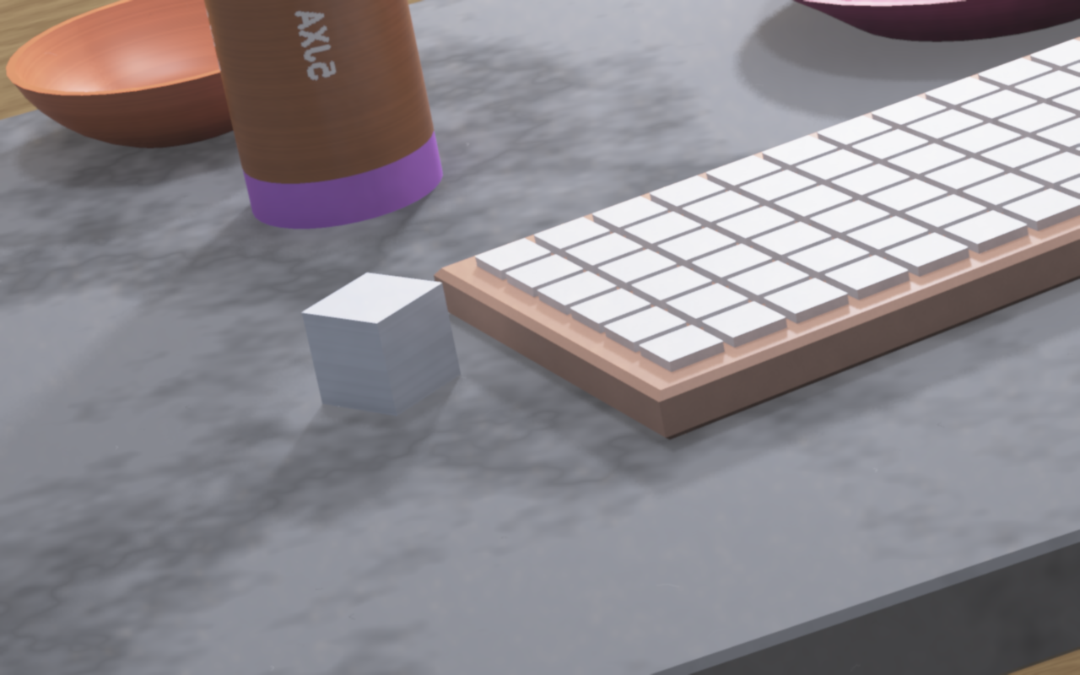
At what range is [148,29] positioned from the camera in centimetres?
126.6

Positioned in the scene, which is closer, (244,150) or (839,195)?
(839,195)

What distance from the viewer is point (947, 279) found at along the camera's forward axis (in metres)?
0.943

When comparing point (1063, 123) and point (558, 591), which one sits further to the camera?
point (1063, 123)

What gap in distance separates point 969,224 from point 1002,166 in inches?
1.71

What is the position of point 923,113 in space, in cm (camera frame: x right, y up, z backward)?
(11.2, 6.5, -105.4)

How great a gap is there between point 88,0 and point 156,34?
347 millimetres

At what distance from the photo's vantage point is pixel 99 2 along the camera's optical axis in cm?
160.5

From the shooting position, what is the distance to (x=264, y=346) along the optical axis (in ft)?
3.366

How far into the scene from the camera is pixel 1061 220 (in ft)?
3.167

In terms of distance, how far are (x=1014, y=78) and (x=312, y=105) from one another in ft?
0.690

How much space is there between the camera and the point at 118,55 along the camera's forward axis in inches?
49.59

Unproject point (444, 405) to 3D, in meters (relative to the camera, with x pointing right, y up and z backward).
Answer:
(-0.025, -0.018, -0.963)

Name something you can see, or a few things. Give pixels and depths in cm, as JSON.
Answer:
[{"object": "block", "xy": [381, 343], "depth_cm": 95.4}]

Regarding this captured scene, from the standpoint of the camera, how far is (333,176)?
1100 mm

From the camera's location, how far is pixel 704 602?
0.830m

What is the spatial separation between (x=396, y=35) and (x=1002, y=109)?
0.614 feet

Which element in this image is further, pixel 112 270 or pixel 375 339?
pixel 112 270
